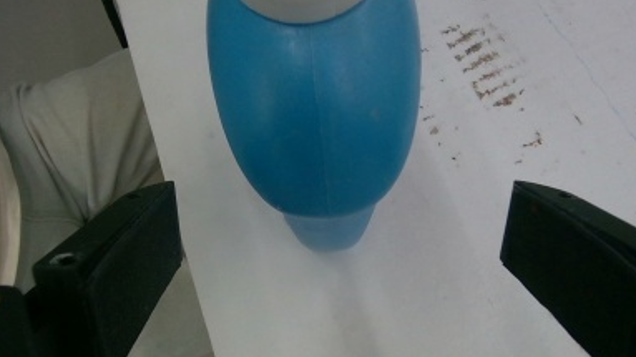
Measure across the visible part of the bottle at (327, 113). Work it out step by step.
Actual size ≈ 4.8 cm
Opposite edges: (220, 113), (417, 113)
Size in the image = 417 − 220 = 197 px
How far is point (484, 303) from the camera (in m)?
0.21
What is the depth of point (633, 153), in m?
0.23
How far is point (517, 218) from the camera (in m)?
0.09
